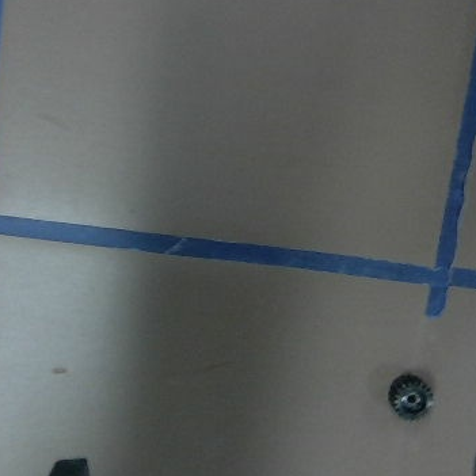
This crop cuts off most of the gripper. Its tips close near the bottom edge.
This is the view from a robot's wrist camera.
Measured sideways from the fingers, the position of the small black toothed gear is 3.2 inches to the right.
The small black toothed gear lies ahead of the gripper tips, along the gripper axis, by 6.7 inches.
